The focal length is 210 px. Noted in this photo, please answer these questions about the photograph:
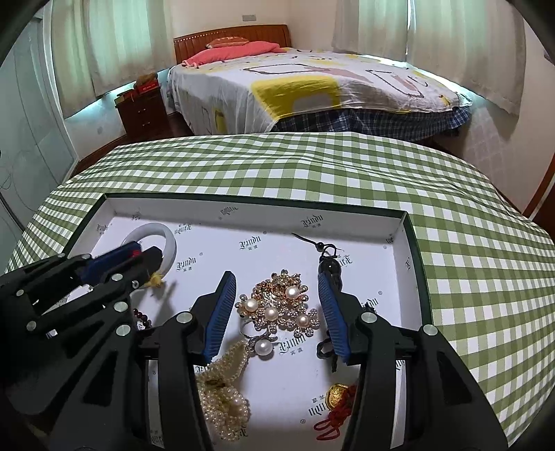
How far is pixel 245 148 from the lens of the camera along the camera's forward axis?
32.5 centimetres

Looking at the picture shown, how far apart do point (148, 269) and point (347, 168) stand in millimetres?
231

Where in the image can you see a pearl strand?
[222,392]

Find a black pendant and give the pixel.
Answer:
(329, 266)

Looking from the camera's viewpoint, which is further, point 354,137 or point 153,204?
point 354,137

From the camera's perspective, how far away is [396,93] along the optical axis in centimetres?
53.4

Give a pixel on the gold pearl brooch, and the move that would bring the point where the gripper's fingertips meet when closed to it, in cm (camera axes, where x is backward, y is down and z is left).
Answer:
(278, 305), offset (-1.4, 2.1, 0.1)

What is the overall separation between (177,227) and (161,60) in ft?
7.531

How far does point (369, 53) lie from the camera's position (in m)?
1.189

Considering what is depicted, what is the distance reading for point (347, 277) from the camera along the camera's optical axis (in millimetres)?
155

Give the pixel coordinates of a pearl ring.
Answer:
[261,345]

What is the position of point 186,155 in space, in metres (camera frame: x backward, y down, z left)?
(-0.313, -0.110, 0.147)

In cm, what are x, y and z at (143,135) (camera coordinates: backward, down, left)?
(-164.5, -84.8, 130.1)

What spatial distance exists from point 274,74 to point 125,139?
220.9cm

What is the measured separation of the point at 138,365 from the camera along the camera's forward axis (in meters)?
0.054

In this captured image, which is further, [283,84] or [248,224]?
[283,84]

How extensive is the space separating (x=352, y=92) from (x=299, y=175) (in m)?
0.395

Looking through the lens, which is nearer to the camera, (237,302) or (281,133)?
(237,302)

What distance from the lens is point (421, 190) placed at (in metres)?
0.210

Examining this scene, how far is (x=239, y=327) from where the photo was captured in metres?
0.135

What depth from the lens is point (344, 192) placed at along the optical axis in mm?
215
